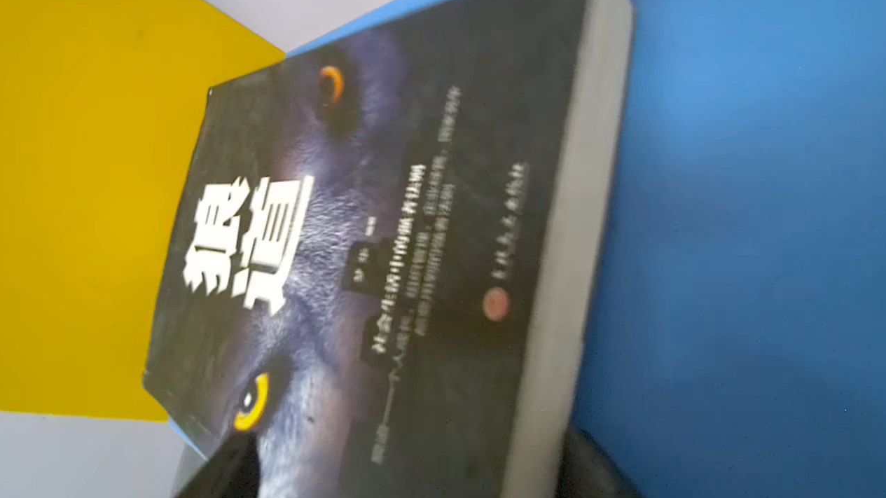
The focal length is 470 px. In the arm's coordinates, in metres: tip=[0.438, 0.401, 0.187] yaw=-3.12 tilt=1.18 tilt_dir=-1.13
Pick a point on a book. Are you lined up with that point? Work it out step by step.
Book: pixel (375, 289)
Spot straight below the gripper: (440, 460)
Offset right in the image ≈ -0.018 m
Offset up in the image ≈ 0.040 m
Image right, in the arm's axes = (cos(yaw), sin(yaw)) = (cos(-3.12), sin(-3.12)) = (-1.000, -0.022)
Image up, in the arm's axes = (-sin(yaw), cos(yaw)) = (0.022, -1.000)
Move = offset right · image right + offset up · image up = -0.018 · (-1.000, -0.022) + 0.040 · (0.022, -1.000) = (0.019, -0.040) m
Target = tip + move = (0.438, 0.401) + (0.019, -0.040) = (0.457, 0.361) m
Length of the move = √(0.019² + (-0.040)²) = 0.044 m
Lined up (within 0.02 m)? 0.044 ≥ 0.02, so no
